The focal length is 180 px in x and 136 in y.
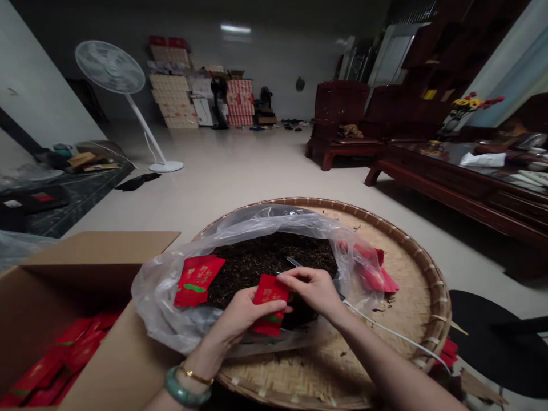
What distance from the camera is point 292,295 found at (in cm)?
31.7

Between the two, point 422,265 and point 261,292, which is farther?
point 422,265

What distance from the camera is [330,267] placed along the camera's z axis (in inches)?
17.08

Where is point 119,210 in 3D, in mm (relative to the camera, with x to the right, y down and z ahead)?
(-1077, 52, 1305)

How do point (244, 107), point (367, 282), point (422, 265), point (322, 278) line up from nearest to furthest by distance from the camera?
point (322, 278) < point (367, 282) < point (422, 265) < point (244, 107)

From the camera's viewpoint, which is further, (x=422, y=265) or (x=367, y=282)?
(x=422, y=265)

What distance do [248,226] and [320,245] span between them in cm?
20.0

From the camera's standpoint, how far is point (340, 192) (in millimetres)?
1702

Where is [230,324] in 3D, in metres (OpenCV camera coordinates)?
(-0.065, 0.236, 0.270)

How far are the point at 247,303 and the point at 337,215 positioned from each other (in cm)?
54.3

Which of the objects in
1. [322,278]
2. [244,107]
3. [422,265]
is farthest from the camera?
[244,107]

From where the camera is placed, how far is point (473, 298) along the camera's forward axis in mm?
817

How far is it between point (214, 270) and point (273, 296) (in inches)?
6.29

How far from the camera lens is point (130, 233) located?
674mm

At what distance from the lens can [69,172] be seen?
168.5cm

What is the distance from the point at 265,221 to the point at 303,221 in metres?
0.108

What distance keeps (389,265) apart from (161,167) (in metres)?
2.354

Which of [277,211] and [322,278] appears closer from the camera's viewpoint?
[322,278]

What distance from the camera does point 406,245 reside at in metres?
0.534

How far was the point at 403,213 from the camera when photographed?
1.384 m

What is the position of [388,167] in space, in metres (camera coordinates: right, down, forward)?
(0.986, -0.428, 1.473)

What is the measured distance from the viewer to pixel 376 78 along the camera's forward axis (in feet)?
11.092

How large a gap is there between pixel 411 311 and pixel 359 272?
15.9 cm
